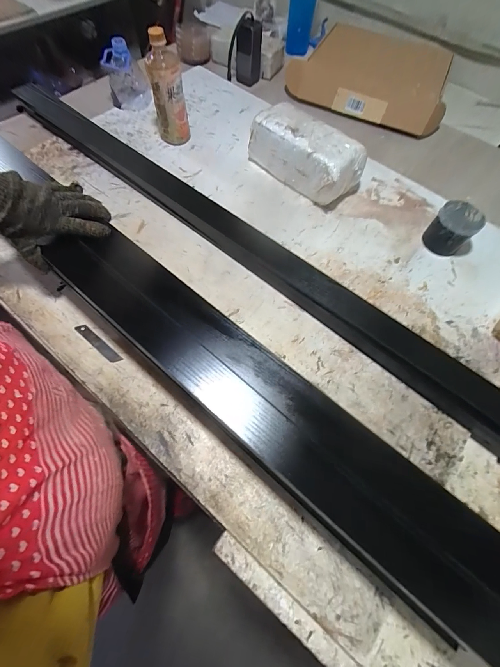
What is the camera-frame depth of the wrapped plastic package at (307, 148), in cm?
66.3
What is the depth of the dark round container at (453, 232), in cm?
61.3
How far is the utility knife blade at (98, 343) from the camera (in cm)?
49.4
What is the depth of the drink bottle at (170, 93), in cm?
66.3
